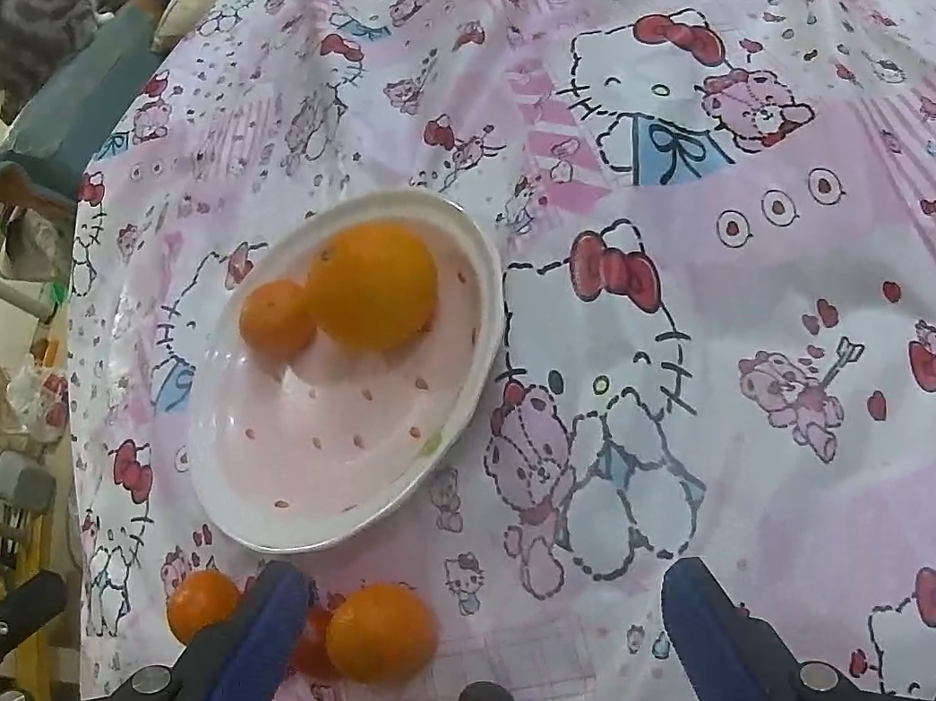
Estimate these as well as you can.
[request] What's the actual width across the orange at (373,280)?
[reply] About 2.4 inches.
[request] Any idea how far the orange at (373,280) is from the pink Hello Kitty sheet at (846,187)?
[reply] About 8.1 inches.
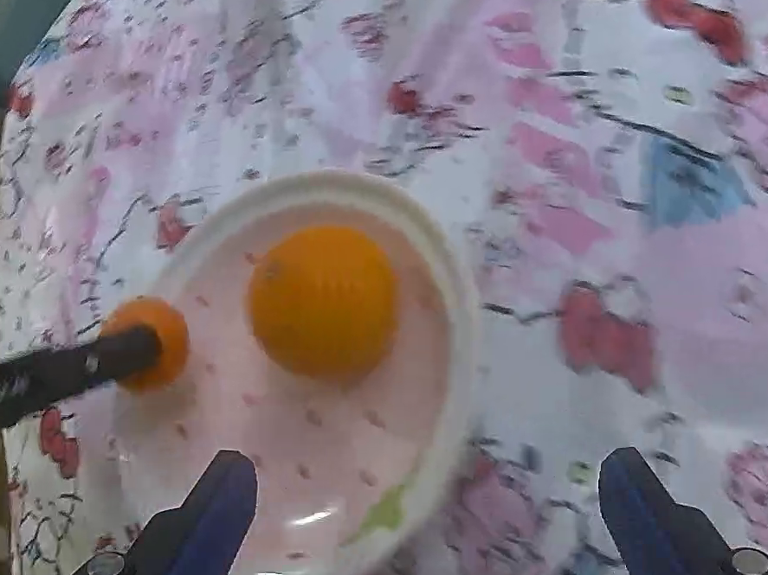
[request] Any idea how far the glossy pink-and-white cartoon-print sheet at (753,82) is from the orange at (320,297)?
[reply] About 8.1 inches.
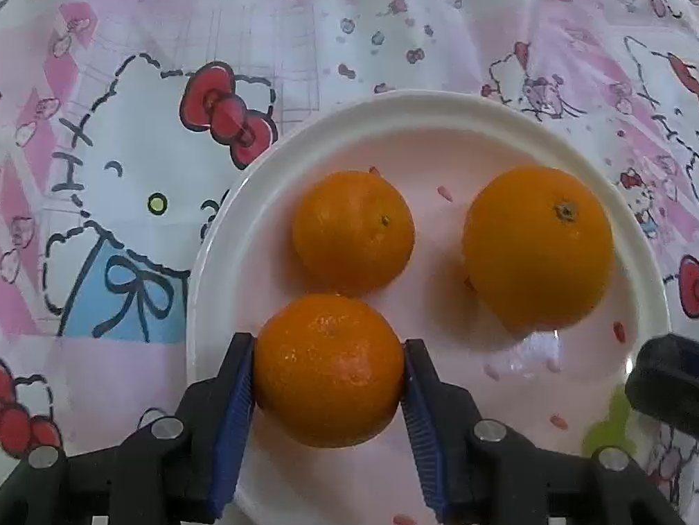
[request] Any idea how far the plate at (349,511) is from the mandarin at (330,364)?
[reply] About 2.7 inches.
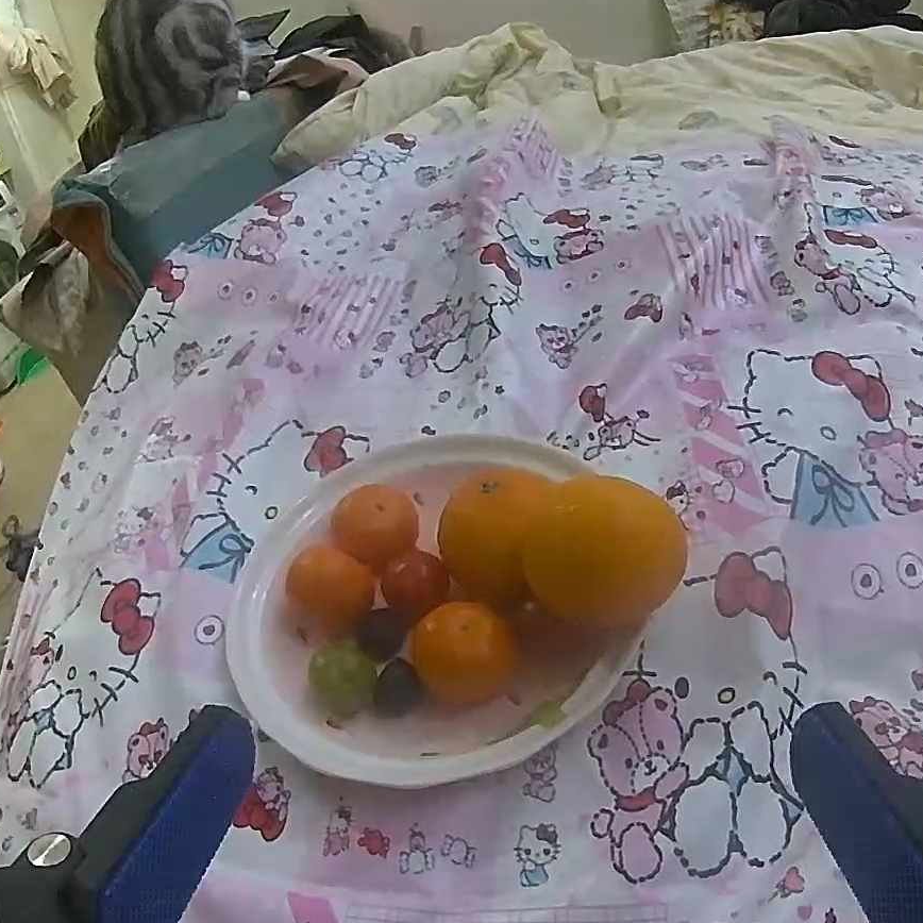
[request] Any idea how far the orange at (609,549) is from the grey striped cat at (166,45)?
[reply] About 27.8 inches.
